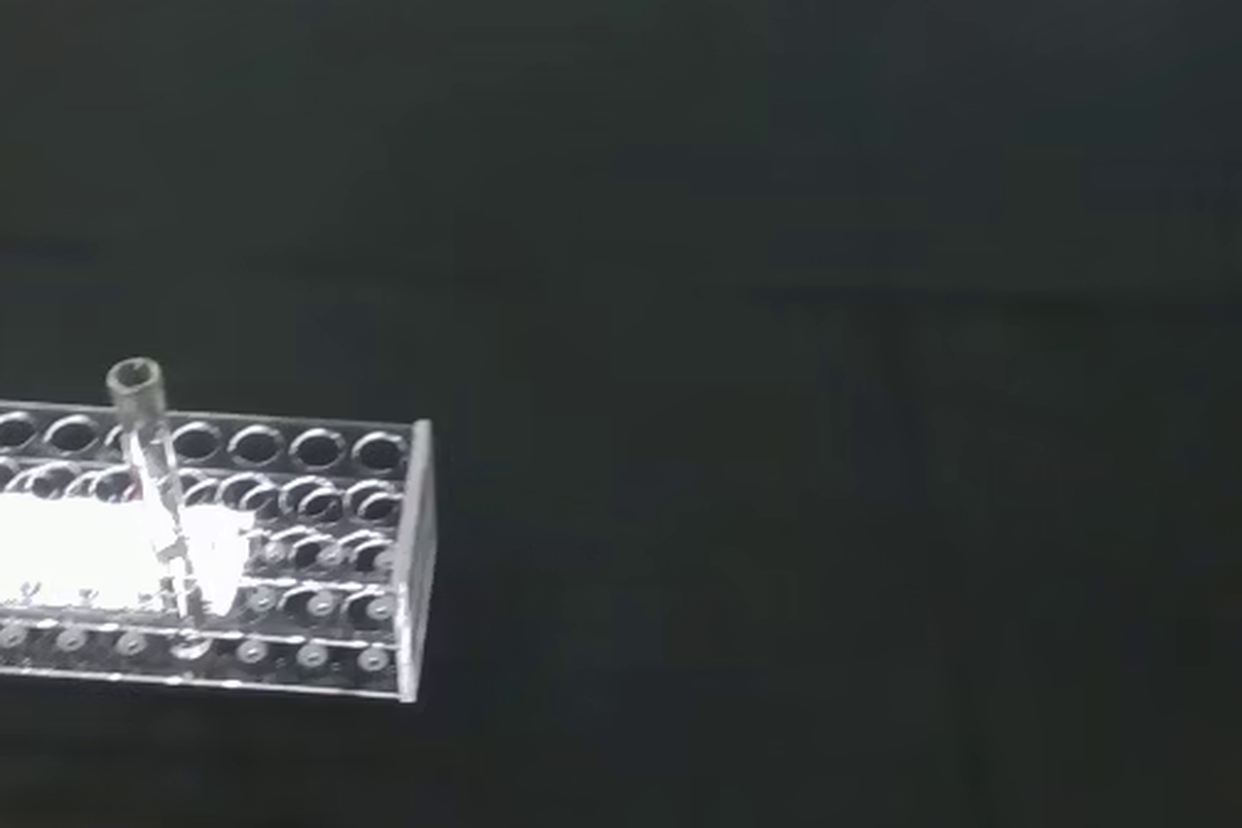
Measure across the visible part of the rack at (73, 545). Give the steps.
Actual size ≈ 10.5 cm
Opposite edges: (66, 676), (81, 408)
Size in pixels = √((81 − 66)² + (676 − 408)²) = 268 px
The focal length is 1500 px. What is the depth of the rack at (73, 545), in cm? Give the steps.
Distance from the camera = focal length × actual size ÷ size in pixels = 1500 × 10.5 ÷ 268 = 58.8 cm
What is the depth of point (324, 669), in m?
0.58
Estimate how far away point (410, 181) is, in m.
0.80
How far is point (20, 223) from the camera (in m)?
0.78
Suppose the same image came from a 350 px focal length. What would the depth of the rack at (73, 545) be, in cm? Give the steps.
Distance from the camera = focal length × actual size ÷ size in pixels = 350 × 10.5 ÷ 268 = 13.7 cm
